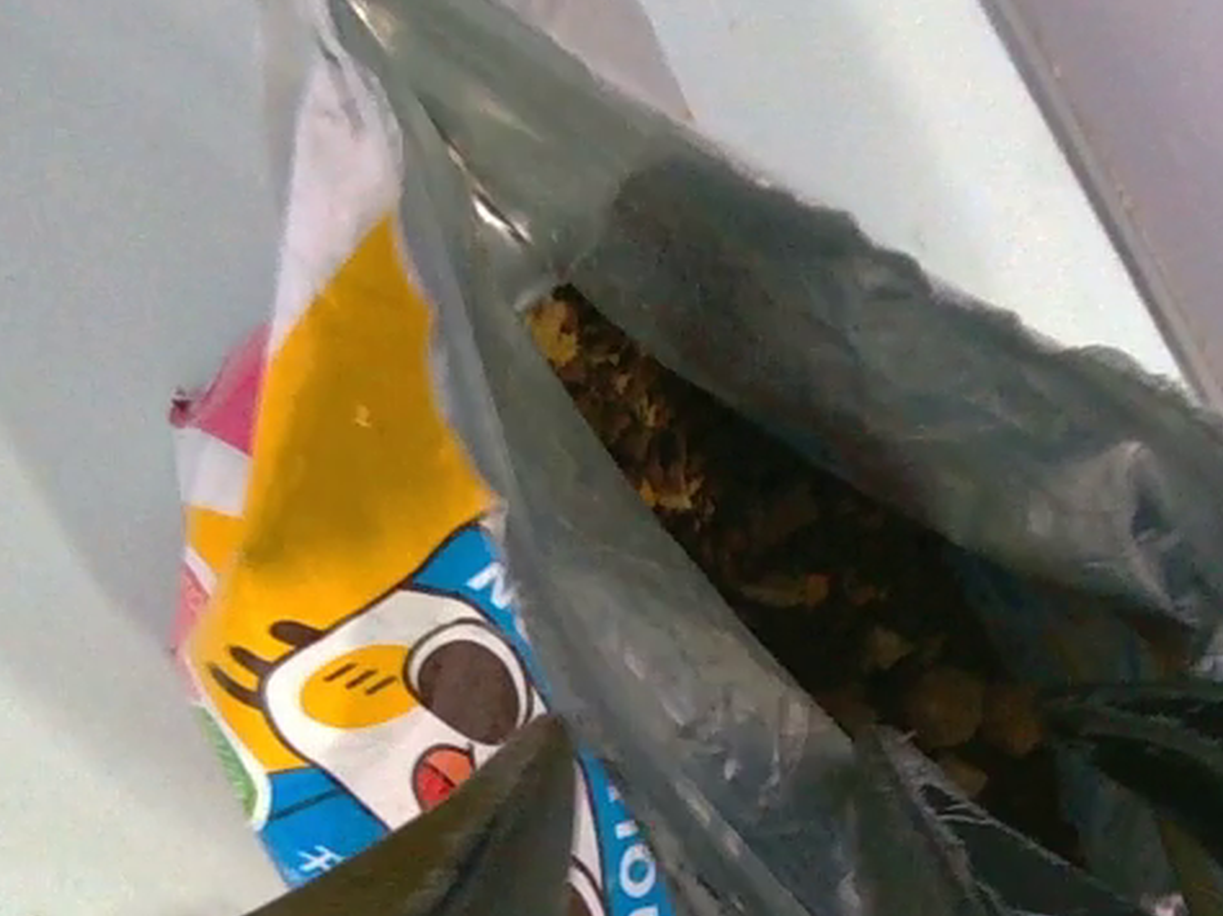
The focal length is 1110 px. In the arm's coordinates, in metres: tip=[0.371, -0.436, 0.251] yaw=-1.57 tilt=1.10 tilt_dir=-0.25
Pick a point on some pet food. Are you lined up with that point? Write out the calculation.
Pet food: at (837, 579)
Spot straight below the gripper: (705, 748)
Offset right in the image ≈ 0.082 m
Offset up in the image ≈ 0.047 m
Image right, in the arm's axes = (cos(yaw), sin(yaw)) = (cos(-1.57), sin(-1.57)) = (0.001, -1.000)
Image up, in the arm's axes = (-sin(yaw), cos(yaw)) = (1.000, 0.001)
Move = offset right × image right + offset up × image up = 0.082 × (0.001, -1.000) + 0.047 × (1.000, 0.001) = (0.047, -0.082) m
New position = tip + move = (0.371, -0.436) + (0.047, -0.082) = (0.418, -0.518) m
Length of the move = √(0.047² + (-0.082)²) = 0.095 m
Lined up (within 0.02 m)? 0.095 ≥ 0.02, so no
